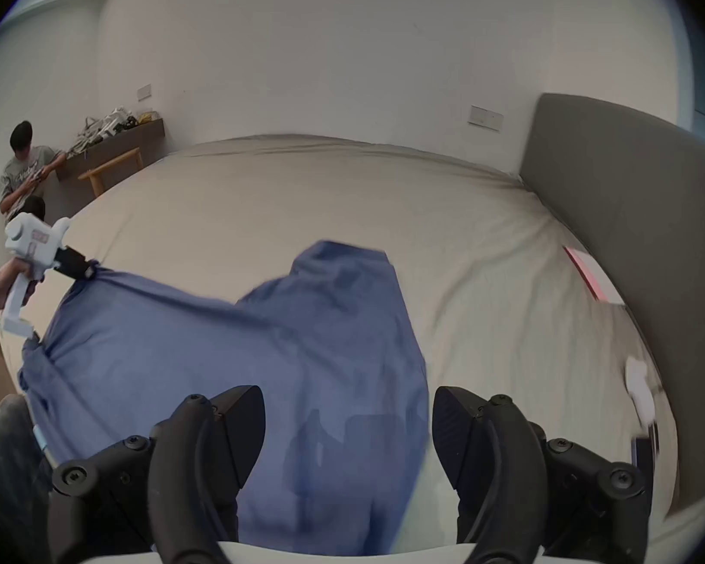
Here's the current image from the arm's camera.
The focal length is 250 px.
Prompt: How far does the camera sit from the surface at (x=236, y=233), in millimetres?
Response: The surface at (x=236, y=233) has a depth from the camera of 420 millimetres.

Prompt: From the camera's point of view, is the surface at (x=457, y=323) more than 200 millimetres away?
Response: Yep.

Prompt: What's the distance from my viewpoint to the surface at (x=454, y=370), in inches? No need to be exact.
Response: The distance between the lens and the surface at (x=454, y=370) is 10 inches.

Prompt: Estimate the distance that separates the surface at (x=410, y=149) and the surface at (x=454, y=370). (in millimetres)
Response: In the real scene, the surface at (x=410, y=149) and the surface at (x=454, y=370) are separated by 1095 millimetres, point to point.

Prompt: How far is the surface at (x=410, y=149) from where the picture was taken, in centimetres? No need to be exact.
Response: The camera sees the surface at (x=410, y=149) at a depth of 104 centimetres.

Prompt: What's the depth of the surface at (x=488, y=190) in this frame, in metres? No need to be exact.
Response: Looking through the camera, the surface at (x=488, y=190) is about 0.73 metres away.

